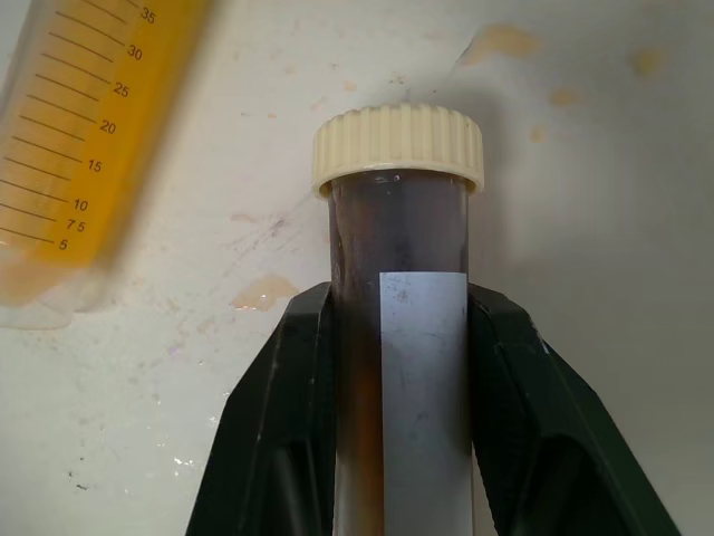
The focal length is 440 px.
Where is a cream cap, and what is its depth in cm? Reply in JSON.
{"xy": [403, 136], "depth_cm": 7.6}
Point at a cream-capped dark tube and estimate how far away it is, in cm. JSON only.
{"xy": [397, 168], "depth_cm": 7.7}
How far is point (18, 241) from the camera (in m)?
0.100
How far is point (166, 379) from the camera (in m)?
0.115
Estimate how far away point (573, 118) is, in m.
0.106
